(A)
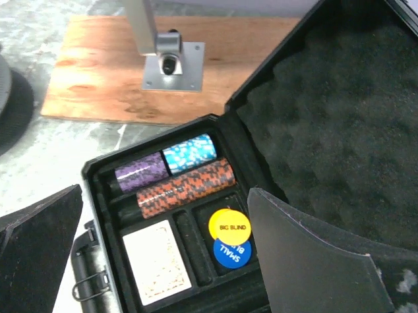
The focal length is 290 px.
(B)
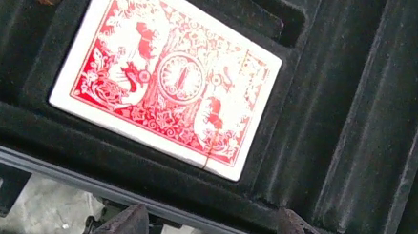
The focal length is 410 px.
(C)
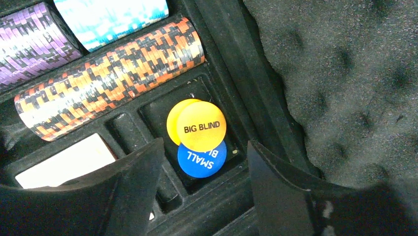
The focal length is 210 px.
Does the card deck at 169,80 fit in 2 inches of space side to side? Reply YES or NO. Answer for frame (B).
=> NO
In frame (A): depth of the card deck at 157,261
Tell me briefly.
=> Somewhere near 14.7 inches.
